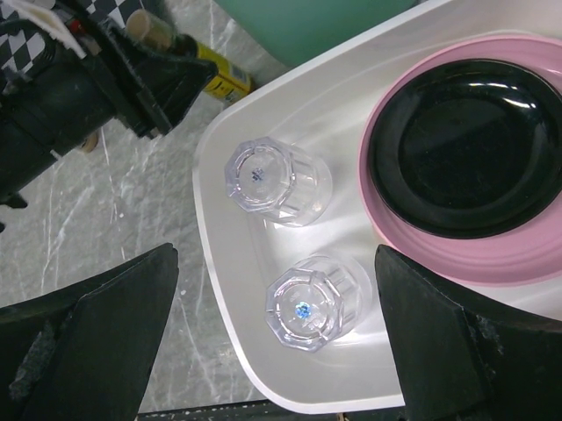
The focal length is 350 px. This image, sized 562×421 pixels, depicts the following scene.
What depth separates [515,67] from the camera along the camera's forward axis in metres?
0.271

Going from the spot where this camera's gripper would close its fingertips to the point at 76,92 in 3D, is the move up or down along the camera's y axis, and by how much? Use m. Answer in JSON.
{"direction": "up", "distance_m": 0.098}

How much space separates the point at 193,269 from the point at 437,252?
0.275m

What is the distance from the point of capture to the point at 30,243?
532mm

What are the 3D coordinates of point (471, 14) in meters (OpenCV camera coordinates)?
(0.143, -0.152, 0.267)

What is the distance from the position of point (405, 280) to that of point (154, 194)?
0.400 meters

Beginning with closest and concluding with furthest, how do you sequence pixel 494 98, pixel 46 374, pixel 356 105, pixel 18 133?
pixel 46 374 < pixel 18 133 < pixel 494 98 < pixel 356 105

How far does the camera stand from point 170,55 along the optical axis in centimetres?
26.6

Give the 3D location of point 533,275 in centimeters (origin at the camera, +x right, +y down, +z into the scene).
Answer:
(18.3, 5.0, 25.5)

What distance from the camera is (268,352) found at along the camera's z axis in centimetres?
31.3

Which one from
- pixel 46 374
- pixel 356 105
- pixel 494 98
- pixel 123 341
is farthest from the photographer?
pixel 356 105

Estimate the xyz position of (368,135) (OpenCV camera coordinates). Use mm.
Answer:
(73, -67, 316)

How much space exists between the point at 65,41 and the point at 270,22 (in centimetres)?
15.1

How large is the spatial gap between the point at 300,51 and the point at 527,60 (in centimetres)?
19.3

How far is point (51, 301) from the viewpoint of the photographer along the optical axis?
0.273ft

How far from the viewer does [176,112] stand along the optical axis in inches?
11.82

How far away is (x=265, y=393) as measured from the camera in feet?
0.940

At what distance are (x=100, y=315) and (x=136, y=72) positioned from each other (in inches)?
8.40

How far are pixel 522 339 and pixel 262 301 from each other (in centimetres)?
31.0

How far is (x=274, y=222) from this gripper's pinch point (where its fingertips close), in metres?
0.223

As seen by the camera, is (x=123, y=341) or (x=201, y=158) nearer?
(x=123, y=341)

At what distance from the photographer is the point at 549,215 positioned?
0.271 m

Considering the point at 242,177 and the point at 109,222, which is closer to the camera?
the point at 242,177

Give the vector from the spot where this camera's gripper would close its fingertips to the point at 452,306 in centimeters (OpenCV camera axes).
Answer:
(4.4, 0.5, -6.8)

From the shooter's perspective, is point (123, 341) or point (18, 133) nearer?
point (123, 341)

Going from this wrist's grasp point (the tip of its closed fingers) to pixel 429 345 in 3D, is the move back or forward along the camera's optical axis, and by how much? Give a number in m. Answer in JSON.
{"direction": "back", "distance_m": 0.058}

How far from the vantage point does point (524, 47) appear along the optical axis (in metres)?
0.270
